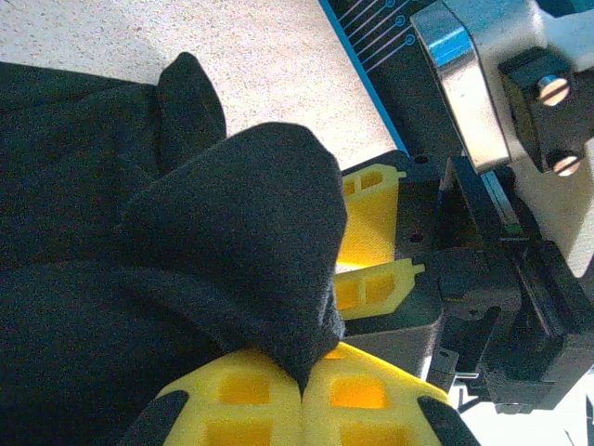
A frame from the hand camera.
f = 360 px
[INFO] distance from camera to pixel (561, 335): 3.7 in
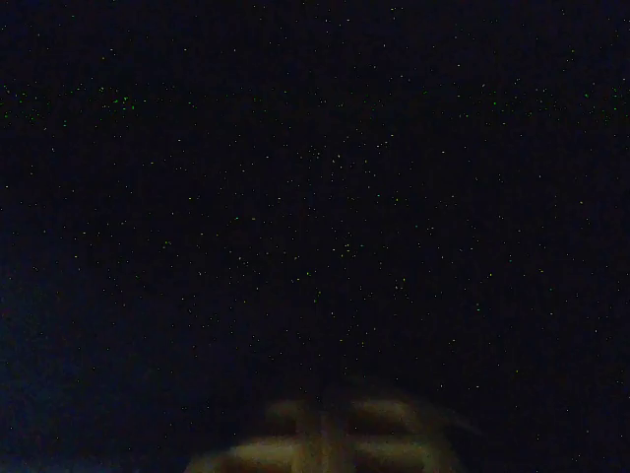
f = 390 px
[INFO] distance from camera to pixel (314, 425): 2.5 in
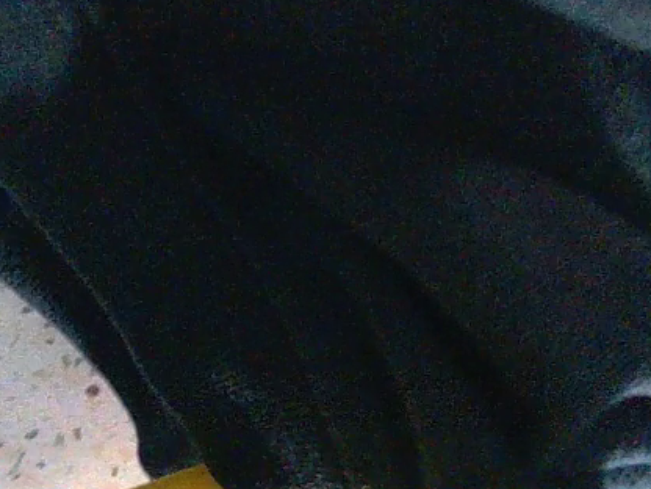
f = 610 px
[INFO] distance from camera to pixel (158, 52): 3.3 in
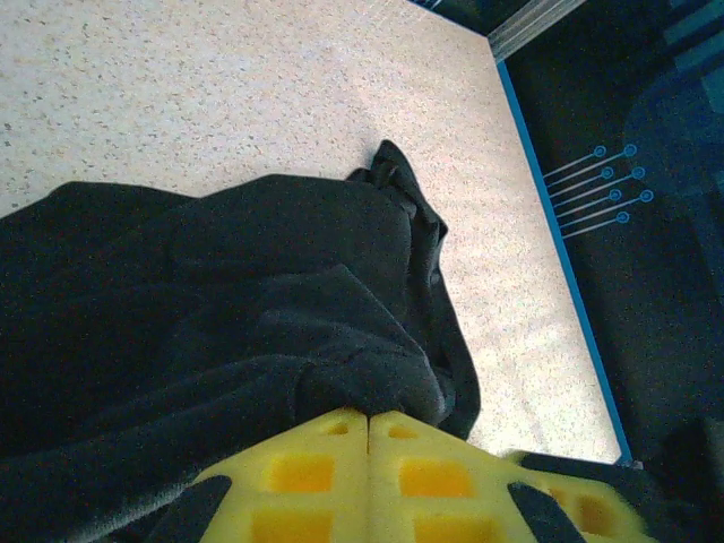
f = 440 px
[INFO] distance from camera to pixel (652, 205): 25.1 in
